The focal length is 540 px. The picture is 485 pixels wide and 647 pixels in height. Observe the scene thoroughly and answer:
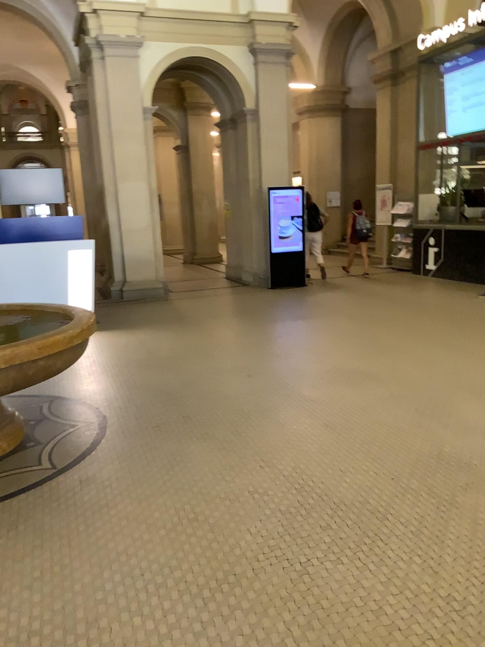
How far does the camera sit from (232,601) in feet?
6.72

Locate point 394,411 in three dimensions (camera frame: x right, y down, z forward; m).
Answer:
(1.06, 0.64, 3.81)

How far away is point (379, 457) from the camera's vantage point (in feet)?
10.3

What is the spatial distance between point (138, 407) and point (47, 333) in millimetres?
1218

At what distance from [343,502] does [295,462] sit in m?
0.50

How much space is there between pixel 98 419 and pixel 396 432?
2061 millimetres

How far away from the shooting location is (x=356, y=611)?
1.97 metres

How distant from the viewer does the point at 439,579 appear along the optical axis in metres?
2.12

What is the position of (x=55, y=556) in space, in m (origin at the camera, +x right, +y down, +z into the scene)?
(-0.83, 1.03, 2.38)

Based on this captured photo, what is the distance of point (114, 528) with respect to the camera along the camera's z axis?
2.56m

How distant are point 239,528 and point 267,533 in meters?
0.14

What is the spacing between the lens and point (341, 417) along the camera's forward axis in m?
3.76

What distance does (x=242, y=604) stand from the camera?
203 cm

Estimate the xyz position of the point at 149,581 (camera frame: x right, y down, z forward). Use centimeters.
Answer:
(-38, 105, 218)

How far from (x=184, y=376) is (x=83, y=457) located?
154 centimetres

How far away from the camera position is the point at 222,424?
3.72m

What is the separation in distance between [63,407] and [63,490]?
1274 mm

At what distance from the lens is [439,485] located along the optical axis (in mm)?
2807
